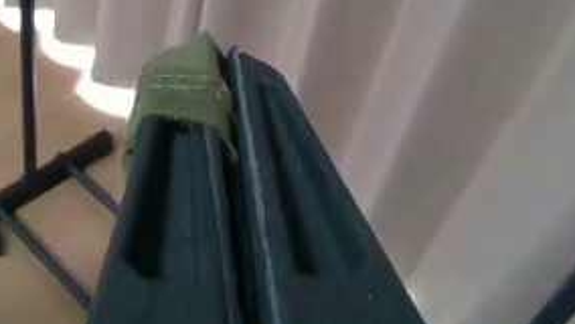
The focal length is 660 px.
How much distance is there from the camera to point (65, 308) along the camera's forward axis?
990 mm

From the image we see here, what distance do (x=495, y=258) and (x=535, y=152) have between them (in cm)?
20.9

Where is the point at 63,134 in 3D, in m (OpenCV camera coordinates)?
(-0.419, -0.049, 1.197)

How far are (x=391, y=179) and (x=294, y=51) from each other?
0.24 meters

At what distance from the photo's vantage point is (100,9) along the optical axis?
1134mm

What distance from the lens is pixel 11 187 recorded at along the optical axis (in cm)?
107.2

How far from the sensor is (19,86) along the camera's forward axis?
1250 mm

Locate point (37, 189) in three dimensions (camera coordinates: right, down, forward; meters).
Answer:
(-0.430, 0.050, 1.097)

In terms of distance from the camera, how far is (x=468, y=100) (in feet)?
2.91

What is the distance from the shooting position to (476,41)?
0.84m

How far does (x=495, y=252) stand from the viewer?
1.02 m

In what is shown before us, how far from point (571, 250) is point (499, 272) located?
124mm

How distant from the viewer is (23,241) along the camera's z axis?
3.365 feet

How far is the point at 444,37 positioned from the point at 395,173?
241 millimetres

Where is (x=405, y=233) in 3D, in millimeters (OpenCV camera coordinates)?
(175, 107, 1074)

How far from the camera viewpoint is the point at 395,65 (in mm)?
920
